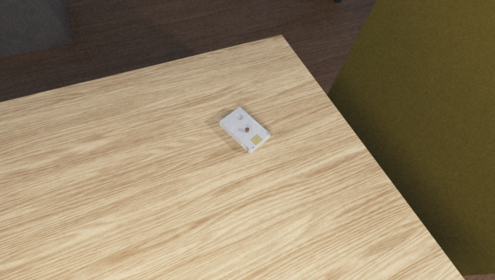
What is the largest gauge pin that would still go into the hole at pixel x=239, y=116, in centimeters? 1.5
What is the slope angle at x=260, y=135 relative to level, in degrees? 0
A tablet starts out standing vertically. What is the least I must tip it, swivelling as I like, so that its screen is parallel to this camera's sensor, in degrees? 59
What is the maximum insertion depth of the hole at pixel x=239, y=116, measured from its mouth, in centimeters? 0.3
